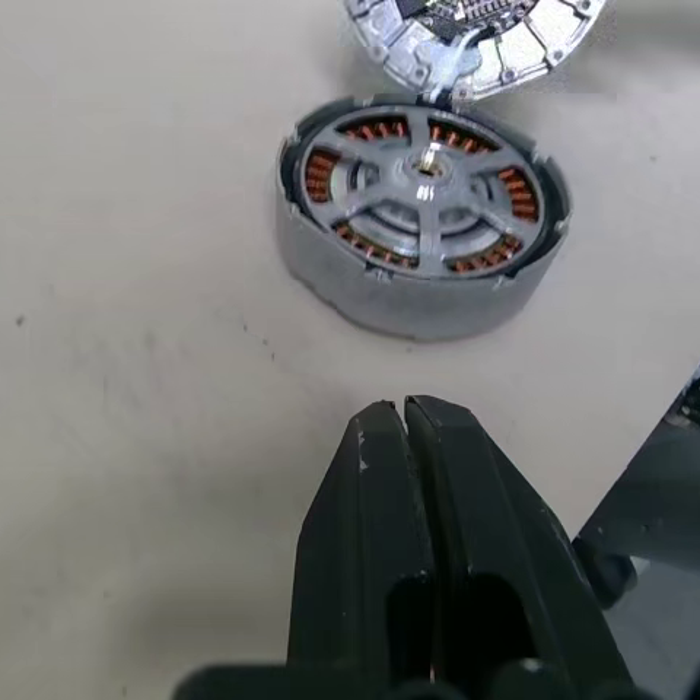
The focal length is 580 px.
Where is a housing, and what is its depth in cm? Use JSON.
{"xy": [419, 290], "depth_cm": 15.1}
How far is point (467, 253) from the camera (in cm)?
15.6
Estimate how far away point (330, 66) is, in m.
0.233
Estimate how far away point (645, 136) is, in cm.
23.6
